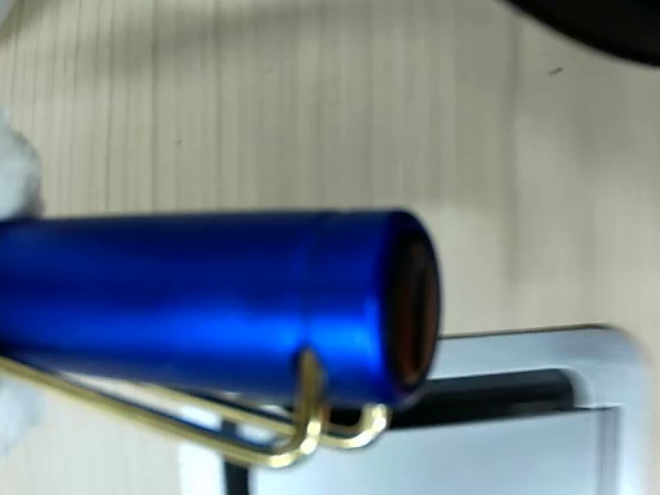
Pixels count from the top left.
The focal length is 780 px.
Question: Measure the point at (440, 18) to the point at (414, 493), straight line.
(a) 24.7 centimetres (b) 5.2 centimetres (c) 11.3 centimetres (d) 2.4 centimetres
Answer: (c)

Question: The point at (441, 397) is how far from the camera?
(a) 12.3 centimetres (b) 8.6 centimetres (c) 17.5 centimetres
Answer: (c)

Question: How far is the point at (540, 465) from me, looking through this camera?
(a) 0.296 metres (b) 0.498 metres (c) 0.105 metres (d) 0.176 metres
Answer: (d)

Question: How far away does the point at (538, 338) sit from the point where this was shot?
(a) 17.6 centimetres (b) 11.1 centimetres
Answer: (a)

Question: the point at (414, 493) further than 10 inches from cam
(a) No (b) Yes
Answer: (a)

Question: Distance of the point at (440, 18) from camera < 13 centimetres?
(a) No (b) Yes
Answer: (a)

